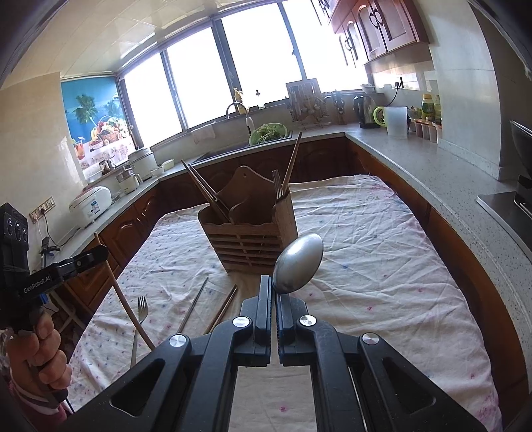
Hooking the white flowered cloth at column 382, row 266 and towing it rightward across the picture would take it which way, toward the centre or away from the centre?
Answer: away from the centre
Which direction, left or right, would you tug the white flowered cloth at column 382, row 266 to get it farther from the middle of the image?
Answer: right
